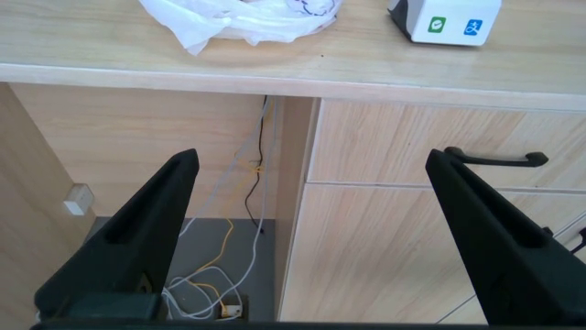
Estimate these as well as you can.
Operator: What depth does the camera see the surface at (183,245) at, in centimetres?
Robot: About 115.7 centimetres
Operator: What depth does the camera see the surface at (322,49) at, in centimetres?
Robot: About 32.1 centimetres
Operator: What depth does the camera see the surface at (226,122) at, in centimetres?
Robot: About 89.6 centimetres
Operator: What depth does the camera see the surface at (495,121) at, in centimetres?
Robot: About 34.3 centimetres
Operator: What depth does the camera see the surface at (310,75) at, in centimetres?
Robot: About 29.3 centimetres
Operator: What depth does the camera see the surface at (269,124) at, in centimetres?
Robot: About 89.5 centimetres
